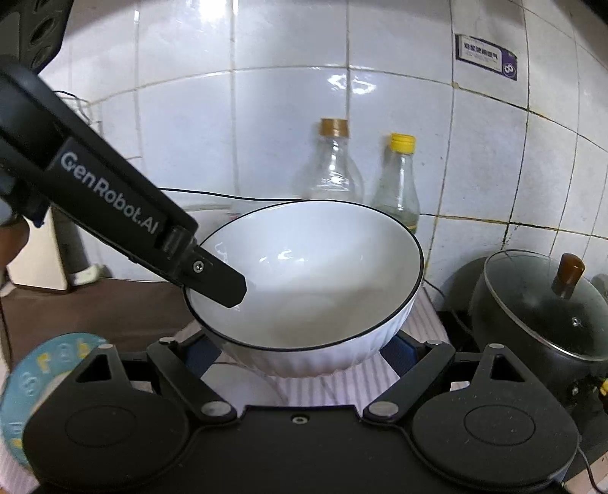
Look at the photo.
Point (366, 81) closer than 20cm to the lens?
No.
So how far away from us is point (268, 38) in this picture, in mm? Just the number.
281
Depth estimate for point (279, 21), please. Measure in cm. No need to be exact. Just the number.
27
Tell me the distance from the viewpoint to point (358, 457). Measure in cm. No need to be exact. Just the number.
4
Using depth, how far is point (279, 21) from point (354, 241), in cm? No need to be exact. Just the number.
33
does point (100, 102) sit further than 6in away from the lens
Yes.
